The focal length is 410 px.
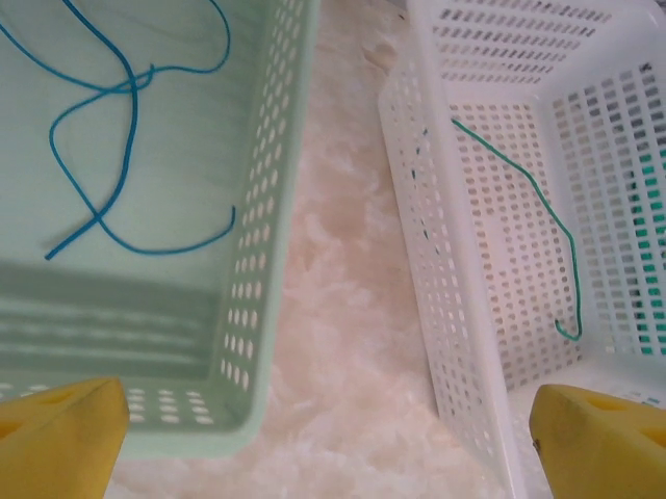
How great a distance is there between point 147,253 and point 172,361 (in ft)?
0.219

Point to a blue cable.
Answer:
(130, 136)

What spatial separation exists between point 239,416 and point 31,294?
13.4cm

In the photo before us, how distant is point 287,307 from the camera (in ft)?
0.919

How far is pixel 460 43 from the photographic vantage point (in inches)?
11.87

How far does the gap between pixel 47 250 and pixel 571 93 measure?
0.441 meters

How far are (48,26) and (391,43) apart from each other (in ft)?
0.809

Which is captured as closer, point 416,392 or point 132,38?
point 132,38

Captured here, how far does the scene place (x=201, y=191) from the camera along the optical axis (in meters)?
0.263

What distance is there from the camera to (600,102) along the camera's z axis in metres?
0.363

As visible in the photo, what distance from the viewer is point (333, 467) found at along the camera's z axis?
28.1cm

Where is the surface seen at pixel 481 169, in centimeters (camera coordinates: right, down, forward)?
(13.9, -7.4, 36.4)

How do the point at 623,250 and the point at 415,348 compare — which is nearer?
the point at 415,348

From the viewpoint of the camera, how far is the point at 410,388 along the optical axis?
0.313 meters

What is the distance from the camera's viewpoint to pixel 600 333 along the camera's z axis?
38.3 cm

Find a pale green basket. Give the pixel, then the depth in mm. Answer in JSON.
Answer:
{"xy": [265, 313], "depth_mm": 191}

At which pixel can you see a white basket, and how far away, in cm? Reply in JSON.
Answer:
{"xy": [437, 313], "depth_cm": 27.8}

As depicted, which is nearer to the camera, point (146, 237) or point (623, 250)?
point (146, 237)

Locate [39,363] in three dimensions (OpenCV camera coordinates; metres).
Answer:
(-0.155, 0.059, 0.218)

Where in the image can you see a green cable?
[541, 199]

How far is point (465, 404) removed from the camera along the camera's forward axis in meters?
0.260
